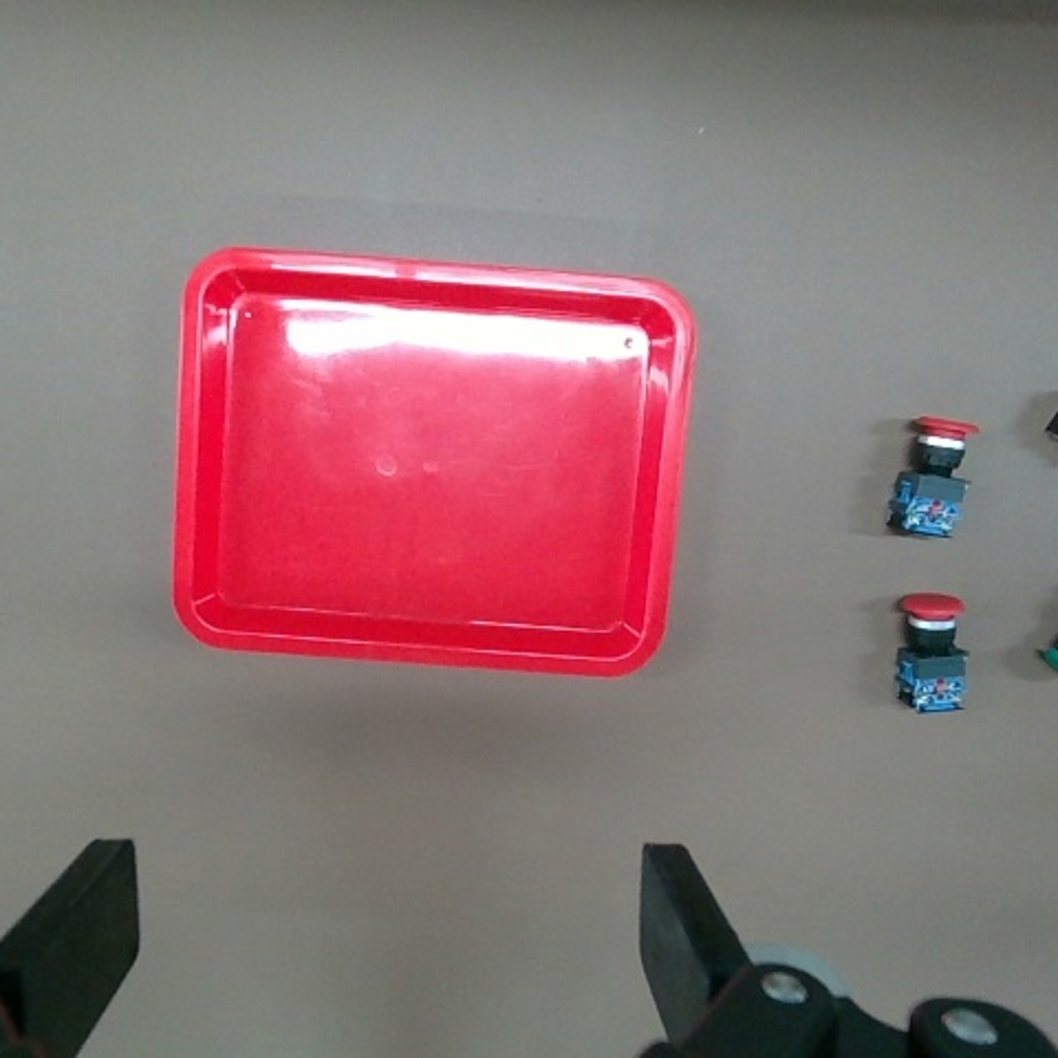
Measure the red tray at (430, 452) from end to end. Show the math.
Real size ≈ 33.0 cm
Endpoints: (180, 444), (677, 480)
Size in the image = sqrt((677 - 180)^2 + (480 - 444)^2) = 498 px
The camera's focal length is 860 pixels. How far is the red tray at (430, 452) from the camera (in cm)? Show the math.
Distance from the camera = focal length * real size / size in the image = 860 * 33.0 / 498 = 57.0 cm
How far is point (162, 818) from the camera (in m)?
0.621
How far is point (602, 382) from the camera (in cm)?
58.4
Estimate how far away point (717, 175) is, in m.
0.566
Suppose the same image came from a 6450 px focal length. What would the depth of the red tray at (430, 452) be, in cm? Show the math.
Distance from the camera = focal length * real size / size in the image = 6450 * 33.0 / 498 = 427.4 cm
